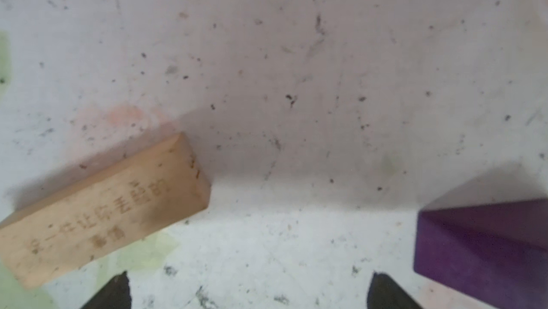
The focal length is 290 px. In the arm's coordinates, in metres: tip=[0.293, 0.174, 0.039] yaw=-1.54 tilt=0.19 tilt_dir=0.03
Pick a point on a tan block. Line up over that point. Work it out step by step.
Tan block: pixel (150, 190)
Going straight down, the gripper lands at: (247, 235)
Gap right in the image ≈ -0.032 m
Gap up in the image ≈ 0.028 m
Image right, in the arm's axes = (cos(yaw), sin(yaw)) = (cos(-1.54), sin(-1.54)) = (0.031, -1.000)
Image up, in the arm's axes = (-sin(yaw), cos(yaw)) = (1.000, 0.031)
Move = gap right · image right + gap up · image up = -0.032 · (0.031, -1.000) + 0.028 · (1.000, 0.031) = (0.027, 0.033) m
New position = tip + move = (0.293, 0.174) + (0.027, 0.033) = (0.320, 0.207) m
Length of the move = √(0.027² + 0.033²) = 0.043 m
Lined up before the move (within 0.02 m)? 0.043 ≥ 0.02, so no
